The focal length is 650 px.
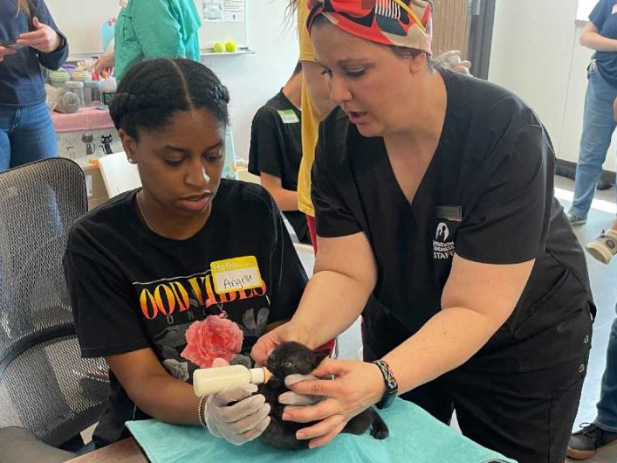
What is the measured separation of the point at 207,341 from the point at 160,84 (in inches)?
17.8

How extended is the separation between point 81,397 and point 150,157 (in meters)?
0.55

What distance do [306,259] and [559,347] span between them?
90.8 inches

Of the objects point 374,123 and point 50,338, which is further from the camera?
point 50,338

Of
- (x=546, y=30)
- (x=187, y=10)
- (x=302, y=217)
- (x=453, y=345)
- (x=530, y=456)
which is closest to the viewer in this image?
(x=453, y=345)

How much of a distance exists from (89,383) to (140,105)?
0.61 meters

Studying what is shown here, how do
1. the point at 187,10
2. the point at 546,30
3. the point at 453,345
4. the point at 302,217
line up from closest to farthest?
the point at 453,345 < the point at 302,217 < the point at 187,10 < the point at 546,30

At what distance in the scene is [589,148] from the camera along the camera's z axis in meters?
3.91

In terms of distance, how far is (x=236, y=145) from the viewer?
481 cm

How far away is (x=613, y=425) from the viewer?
2072 millimetres

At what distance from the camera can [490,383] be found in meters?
1.18

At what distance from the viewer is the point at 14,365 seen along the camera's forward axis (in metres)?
1.25

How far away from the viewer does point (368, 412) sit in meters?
0.97

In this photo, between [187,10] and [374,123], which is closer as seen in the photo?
[374,123]

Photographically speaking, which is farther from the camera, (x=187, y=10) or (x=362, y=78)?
(x=187, y=10)

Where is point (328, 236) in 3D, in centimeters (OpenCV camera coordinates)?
(4, 1, 117)

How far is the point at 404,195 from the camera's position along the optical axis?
1.10 meters

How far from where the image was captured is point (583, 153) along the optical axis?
3.93m

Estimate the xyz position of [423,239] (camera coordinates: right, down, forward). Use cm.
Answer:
(20, 1, 109)

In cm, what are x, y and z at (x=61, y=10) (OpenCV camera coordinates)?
(-141, -127, 385)

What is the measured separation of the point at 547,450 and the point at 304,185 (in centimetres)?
95

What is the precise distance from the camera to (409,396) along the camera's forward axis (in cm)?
131

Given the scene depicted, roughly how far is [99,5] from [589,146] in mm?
3073
